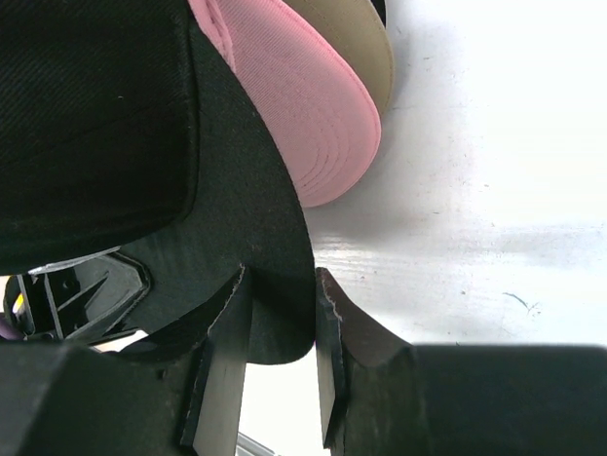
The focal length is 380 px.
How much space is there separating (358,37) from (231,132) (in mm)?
70

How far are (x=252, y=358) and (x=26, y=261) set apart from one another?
0.09 metres

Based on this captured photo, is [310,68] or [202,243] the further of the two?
[202,243]

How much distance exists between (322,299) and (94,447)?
7.5 centimetres

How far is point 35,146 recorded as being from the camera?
0.10 metres

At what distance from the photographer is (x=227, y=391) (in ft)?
0.31

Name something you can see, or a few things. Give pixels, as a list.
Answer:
- tan cap (358, 45)
- pink cap (315, 123)

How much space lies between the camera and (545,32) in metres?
0.16

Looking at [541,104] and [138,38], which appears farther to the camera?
[541,104]

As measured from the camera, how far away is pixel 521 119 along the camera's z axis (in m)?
0.17

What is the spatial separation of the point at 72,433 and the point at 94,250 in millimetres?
120

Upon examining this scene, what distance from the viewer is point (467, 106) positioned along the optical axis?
18.2 cm

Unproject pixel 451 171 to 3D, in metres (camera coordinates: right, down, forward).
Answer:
(0.075, -0.028, 0.194)

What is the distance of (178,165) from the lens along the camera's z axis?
13.6 cm

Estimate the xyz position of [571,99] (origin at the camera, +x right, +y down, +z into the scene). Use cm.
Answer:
(11.0, -5.2, 15.6)

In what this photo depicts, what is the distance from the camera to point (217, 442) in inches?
3.28

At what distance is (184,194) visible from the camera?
14.6 cm

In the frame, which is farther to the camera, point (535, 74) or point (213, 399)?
point (535, 74)
